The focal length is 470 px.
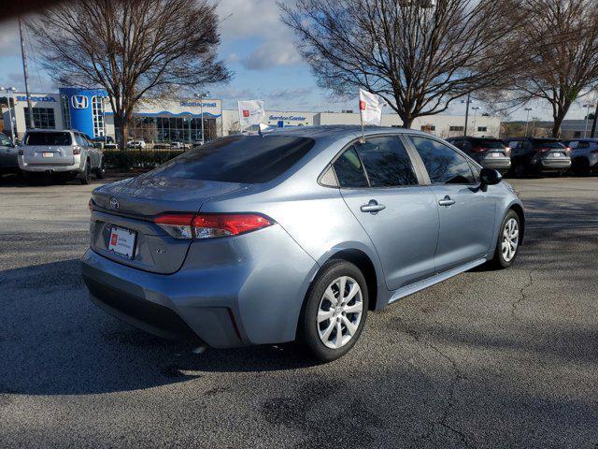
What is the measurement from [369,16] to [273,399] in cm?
1641

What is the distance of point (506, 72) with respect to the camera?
1684cm

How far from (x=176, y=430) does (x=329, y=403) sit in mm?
877

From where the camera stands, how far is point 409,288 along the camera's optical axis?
3881 millimetres

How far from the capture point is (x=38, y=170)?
13.7 meters

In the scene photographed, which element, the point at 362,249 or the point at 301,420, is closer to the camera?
the point at 301,420

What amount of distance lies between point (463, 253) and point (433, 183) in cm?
80

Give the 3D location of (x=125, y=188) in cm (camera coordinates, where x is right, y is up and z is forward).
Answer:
(-119, 25, 324)

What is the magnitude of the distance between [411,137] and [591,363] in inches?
87.4

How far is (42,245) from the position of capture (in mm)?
6363

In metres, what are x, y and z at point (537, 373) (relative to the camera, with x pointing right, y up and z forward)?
(1.59, -0.99, 3.14)

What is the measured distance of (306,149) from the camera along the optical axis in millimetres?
3424

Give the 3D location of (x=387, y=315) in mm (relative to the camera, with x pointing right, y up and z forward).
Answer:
(775, -800, 4148)

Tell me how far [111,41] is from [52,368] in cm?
1671

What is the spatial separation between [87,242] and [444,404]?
5.36 meters

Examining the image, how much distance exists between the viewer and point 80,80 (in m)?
18.8

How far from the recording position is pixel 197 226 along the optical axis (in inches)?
107

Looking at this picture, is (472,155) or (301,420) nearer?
(301,420)

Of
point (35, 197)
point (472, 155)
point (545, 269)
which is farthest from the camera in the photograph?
point (472, 155)

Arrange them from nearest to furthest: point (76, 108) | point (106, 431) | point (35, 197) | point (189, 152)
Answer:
1. point (106, 431)
2. point (189, 152)
3. point (35, 197)
4. point (76, 108)

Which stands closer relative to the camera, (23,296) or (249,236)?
(249,236)

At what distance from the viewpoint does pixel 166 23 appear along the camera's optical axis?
17.4m

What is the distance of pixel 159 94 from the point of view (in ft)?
67.9
